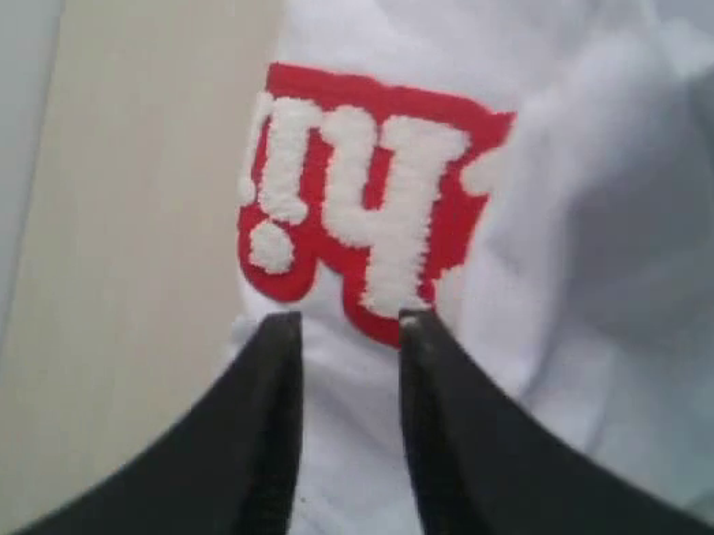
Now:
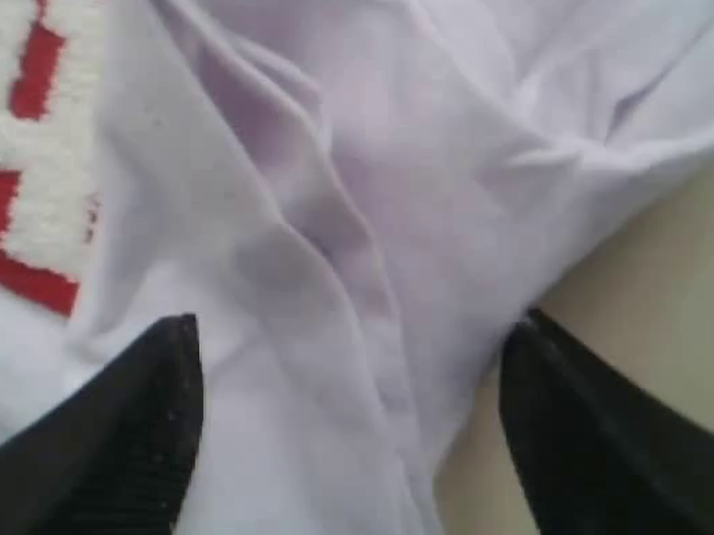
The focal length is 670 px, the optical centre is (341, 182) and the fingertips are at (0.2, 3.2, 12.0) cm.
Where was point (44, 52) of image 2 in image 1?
[381, 163]
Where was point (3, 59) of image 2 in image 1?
[357, 172]
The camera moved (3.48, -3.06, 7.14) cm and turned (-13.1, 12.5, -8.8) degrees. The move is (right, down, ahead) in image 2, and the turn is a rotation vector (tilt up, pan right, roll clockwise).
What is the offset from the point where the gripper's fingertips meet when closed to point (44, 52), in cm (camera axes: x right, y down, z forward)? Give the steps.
Match in image 1: (381, 163)
Lens distortion: small
Without the rotation = (381, 163) rotated by (13.1, -12.5, 8.8) degrees = (247, 0)
Parallax in x = 247 − 44 = 203 px
Pixels from centre = 247 − 341 = -94 px
Depth = (focal length × move right − pixels from centre × move ahead) ÷ parallax = (670 × 3.48 − (-94) × 7.14) ÷ 203 = (2331.6 − (-671.16)) ÷ 203 = 3002.76 ÷ 203 = 14.8 cm
Right of the camera = (x − centre x) × depth ÷ focal length = (44 − 341) × 14.8 ÷ 670 = -6.6 cm
Down from the camera = (y − centre y) × depth ÷ focal length = (52 − 182) × 14.8 ÷ 670 = -2.9 cm
Offset = (right, down, depth) − fingertips = (-6.6, -2.9, 14.8) − (0.2, 3.2, 12.0) = (-6.8, -6.1, 2.8) cm
Between the fingers? no
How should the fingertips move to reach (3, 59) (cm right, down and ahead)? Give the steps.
Match in image 1: (357, 172)
Lens distortion: small
Without the rotation = (357, 172) rotated by (13.1, -12.5, 8.8) degrees = (221, 5)
Parallax in x = 221 − 3 = 218 px
Pixels from centre = 221 − 341 = -120 px
Depth = (focal length × move right − pixels from centre × move ahead) ÷ parallax = (670 × 3.48 − (-120) × 7.14) ÷ 218 = (2331.6 − (-856.8)) ÷ 218 = 3188.4 ÷ 218 = 14.6 cm
Right of the camera = (x − centre x) × depth ÷ focal length = (3 − 341) × 14.6 ÷ 670 = -7.4 cm
Down from the camera = (y − centre y) × depth ÷ focal length = (59 − 182) × 14.6 ÷ 670 = -2.7 cm
Offset = (right, down, depth) − fingertips = (-7.4, -2.7, 14.6) − (0.2, 3.2, 12.0) = (-7.6, -5.9, 2.6) cm
Between the fingers? no
